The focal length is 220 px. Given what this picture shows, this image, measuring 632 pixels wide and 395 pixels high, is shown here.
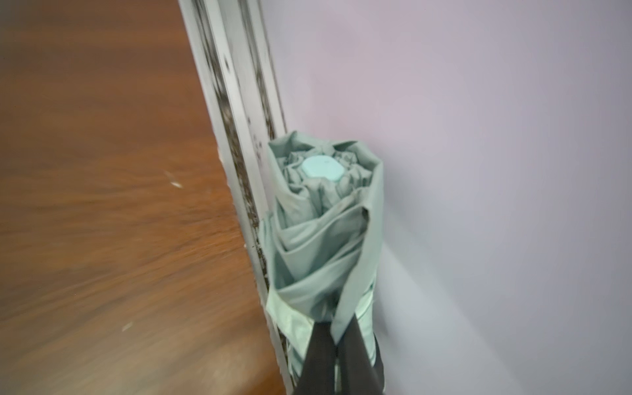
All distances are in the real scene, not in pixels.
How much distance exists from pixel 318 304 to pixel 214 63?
180 mm

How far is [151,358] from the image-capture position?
0.16 metres

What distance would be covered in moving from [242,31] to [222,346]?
241 mm

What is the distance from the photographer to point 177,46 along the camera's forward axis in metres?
0.16

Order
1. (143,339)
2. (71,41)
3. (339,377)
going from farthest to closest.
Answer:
(143,339)
(71,41)
(339,377)

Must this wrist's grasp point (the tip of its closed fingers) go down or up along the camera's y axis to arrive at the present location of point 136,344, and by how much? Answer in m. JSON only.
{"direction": "down", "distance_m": 0.044}

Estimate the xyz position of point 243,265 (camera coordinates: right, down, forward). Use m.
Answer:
(-0.069, 0.054, 0.189)

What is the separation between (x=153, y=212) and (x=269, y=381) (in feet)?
0.57

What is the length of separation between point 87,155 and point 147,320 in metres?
0.11

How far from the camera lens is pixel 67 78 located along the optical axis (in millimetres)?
131

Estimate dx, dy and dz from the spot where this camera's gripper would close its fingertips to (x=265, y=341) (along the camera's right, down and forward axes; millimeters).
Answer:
(-54, 72, 107)

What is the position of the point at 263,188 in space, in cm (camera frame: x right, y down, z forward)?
(-5.3, -0.8, 19.6)

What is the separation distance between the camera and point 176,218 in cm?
16.3

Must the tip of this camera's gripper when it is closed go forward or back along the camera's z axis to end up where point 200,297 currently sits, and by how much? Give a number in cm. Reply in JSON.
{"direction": "forward", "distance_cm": 7.8}

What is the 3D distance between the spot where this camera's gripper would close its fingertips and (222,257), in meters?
0.12

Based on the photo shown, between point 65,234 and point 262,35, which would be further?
point 262,35

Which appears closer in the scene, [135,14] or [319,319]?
[319,319]

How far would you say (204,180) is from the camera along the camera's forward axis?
0.17m

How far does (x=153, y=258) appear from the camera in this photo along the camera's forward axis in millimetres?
157

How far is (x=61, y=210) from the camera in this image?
13.2 cm

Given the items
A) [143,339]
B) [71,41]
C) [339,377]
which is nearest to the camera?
[339,377]

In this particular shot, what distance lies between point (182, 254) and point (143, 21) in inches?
6.00

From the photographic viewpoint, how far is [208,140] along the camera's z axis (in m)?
0.17

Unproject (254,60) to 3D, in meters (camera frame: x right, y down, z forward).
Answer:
(-0.057, -0.106, 0.184)

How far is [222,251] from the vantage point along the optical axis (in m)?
0.18

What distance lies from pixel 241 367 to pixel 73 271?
138mm

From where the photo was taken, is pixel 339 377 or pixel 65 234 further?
pixel 65 234
